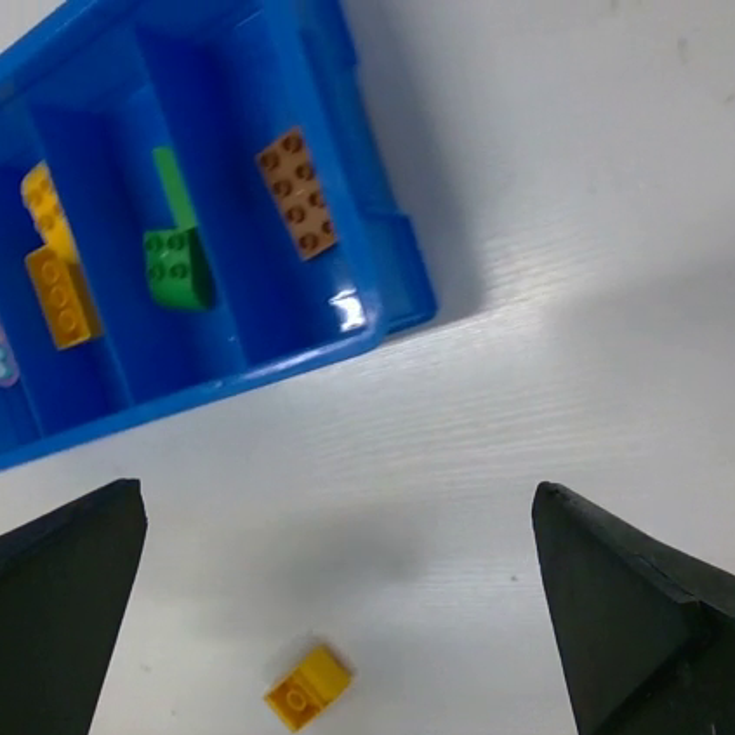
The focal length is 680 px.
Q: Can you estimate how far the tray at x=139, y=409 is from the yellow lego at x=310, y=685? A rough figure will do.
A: distance from the yellow lego at x=310, y=685 to the tray at x=139, y=409 is roughly 0.21 meters
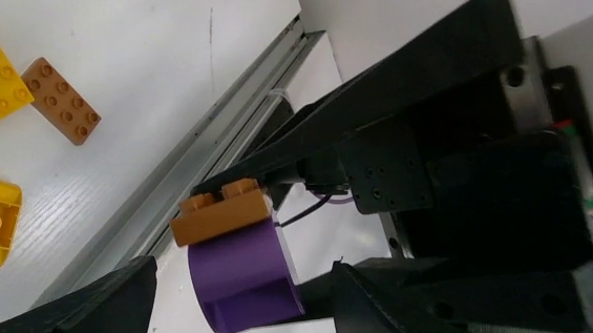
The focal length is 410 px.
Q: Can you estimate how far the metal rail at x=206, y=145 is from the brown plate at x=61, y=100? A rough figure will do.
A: distance from the brown plate at x=61, y=100 to the metal rail at x=206, y=145 is roughly 0.19 meters
